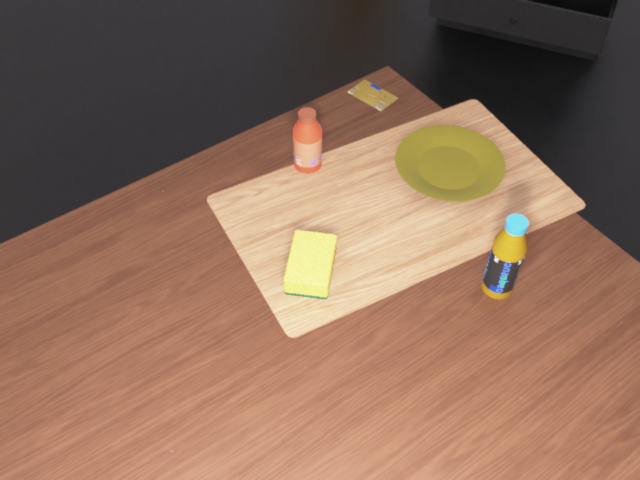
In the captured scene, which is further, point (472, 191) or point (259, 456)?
point (472, 191)

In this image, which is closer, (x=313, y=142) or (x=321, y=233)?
(x=321, y=233)

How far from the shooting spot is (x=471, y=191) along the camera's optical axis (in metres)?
1.23

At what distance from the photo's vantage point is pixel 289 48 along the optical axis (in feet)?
9.52

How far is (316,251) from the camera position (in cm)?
111.6

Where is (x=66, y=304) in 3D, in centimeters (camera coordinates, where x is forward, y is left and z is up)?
(109.6, 38.1, -9.7)

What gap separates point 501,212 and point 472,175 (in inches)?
3.60

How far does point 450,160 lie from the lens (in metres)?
1.29

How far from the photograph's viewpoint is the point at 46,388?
3.300 ft

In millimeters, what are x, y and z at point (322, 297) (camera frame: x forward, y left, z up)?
(1098, -4, -87)

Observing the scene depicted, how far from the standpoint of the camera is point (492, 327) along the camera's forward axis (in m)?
1.07

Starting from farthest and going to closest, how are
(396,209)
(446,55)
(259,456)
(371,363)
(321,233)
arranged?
(446,55)
(396,209)
(321,233)
(371,363)
(259,456)

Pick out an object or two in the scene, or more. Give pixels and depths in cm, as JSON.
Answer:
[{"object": "bottle", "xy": [307, 142], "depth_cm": 121.9}]

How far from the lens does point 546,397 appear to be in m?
1.00

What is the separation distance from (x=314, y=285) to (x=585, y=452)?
16.95 inches

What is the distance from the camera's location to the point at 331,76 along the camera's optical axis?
2.79 m

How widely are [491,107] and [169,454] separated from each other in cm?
205.9

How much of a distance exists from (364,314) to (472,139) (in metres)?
0.42
